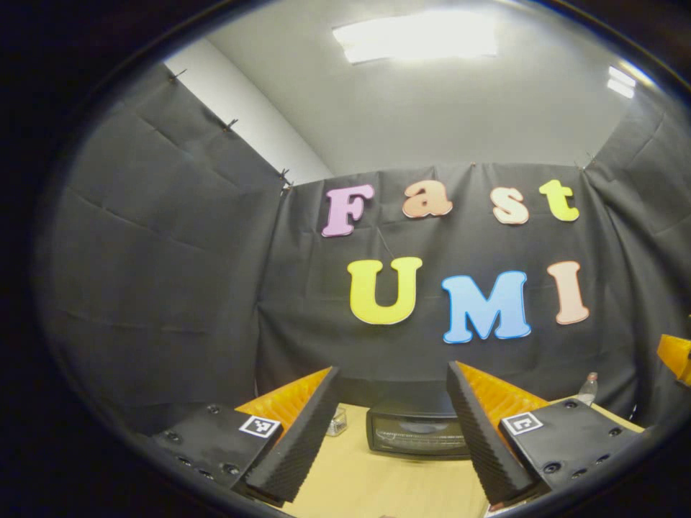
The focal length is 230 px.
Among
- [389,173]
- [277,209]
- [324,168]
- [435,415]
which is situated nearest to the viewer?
[435,415]

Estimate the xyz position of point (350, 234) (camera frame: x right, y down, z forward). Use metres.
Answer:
(0.025, -0.142, 1.153)

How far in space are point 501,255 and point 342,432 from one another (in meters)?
1.042

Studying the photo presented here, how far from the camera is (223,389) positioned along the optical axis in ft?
2.588

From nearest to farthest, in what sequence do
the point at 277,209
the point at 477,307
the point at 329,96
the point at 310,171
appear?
the point at 477,307 → the point at 277,209 → the point at 329,96 → the point at 310,171

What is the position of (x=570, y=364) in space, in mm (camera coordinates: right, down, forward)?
(889, 505, 488)

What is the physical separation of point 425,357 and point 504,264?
56.7cm

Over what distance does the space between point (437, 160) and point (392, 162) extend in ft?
1.888

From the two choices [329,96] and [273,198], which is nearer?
[273,198]

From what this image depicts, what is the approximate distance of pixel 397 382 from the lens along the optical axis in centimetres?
79.8

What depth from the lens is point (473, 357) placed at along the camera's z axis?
726 mm

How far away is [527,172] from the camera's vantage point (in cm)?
90.0

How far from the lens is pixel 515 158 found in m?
1.918

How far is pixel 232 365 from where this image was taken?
893 millimetres

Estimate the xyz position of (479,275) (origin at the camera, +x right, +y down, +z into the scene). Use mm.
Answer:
(556, 80, 845)

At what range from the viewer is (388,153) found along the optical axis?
2.499 metres

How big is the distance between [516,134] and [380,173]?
1855mm

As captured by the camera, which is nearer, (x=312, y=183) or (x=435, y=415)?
(x=435, y=415)

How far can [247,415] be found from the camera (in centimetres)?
7.3

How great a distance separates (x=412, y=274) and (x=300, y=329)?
1.966 feet

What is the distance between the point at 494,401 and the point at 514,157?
9.856 feet

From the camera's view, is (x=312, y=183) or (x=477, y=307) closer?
(x=477, y=307)

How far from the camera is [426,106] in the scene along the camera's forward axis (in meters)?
1.700
